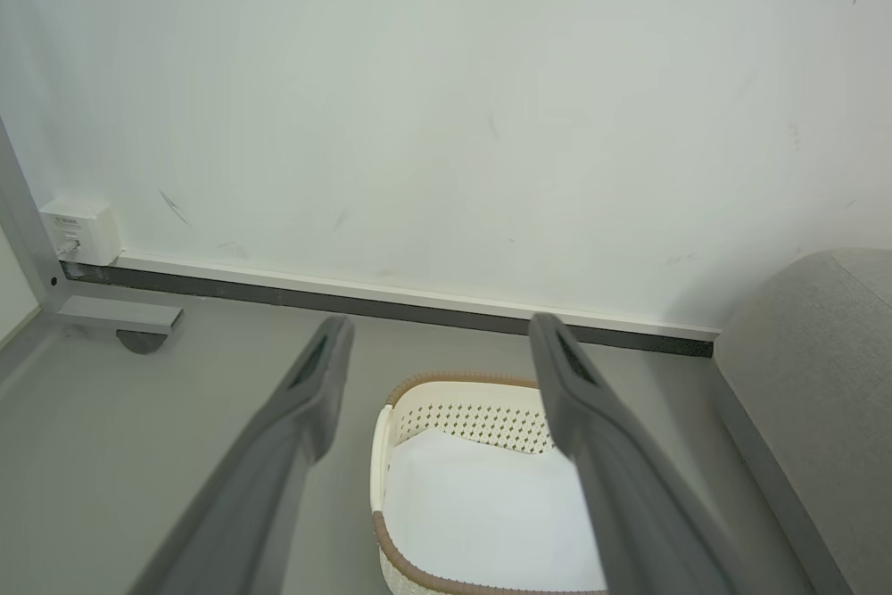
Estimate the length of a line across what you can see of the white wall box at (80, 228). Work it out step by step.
Physical size ≈ 10.2 cm
Edge pixels: (80, 198), (80, 262)
Size in the image = 262 − 198 = 64 px
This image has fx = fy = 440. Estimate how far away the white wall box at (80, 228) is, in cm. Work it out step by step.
Depth = focal length × physical size ÷ size in the image = 440 × 10.2 ÷ 64 = 70.1 cm
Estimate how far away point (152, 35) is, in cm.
53.8
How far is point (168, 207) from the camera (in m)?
0.683
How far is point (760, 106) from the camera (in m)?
0.580
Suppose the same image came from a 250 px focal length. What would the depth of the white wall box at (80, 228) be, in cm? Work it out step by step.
Depth = focal length × physical size ÷ size in the image = 250 × 10.2 ÷ 64 = 39.8 cm
